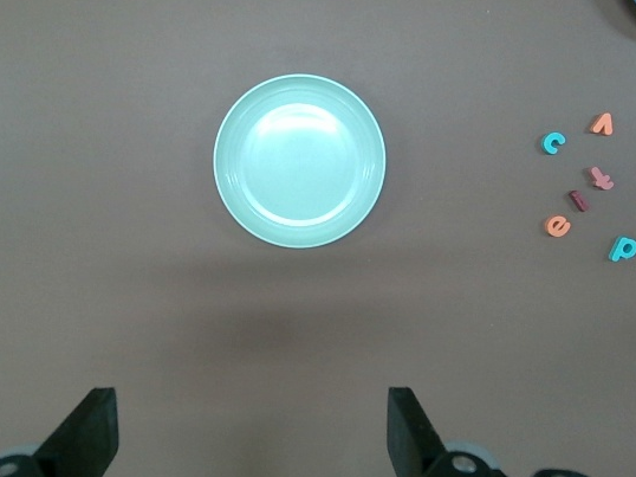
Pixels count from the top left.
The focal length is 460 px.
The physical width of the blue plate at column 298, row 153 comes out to 195 mm.
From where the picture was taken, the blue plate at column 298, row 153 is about 542 mm away.
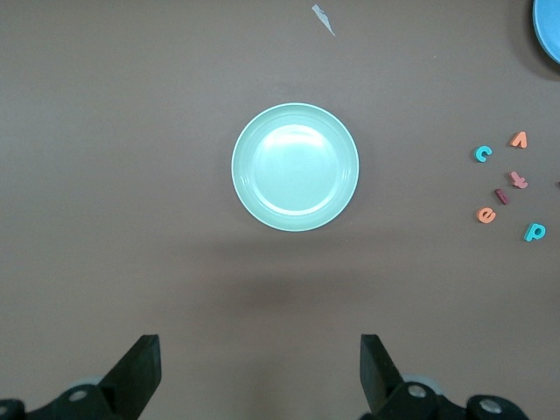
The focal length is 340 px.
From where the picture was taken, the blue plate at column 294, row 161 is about 542 mm away.
